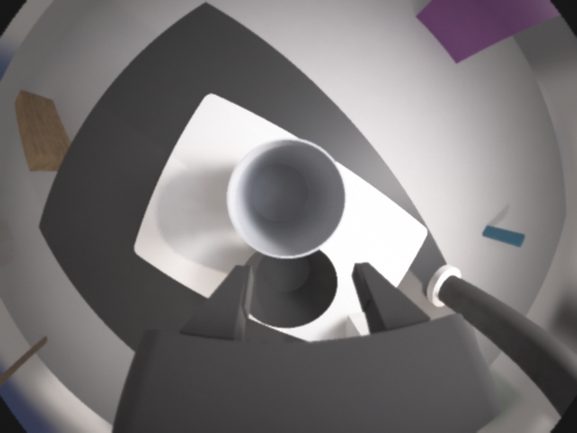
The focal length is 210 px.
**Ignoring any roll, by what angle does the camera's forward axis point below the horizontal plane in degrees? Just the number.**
80

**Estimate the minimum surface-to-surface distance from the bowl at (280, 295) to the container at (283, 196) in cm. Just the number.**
0.7

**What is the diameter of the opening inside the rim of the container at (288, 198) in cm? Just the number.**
9.1

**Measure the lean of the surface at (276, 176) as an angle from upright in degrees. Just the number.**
90

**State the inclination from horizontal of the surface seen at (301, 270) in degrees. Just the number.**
0

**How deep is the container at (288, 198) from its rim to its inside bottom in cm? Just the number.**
13.2

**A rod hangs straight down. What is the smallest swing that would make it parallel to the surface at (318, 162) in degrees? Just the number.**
2

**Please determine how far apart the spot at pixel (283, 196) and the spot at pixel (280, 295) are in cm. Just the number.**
14.8

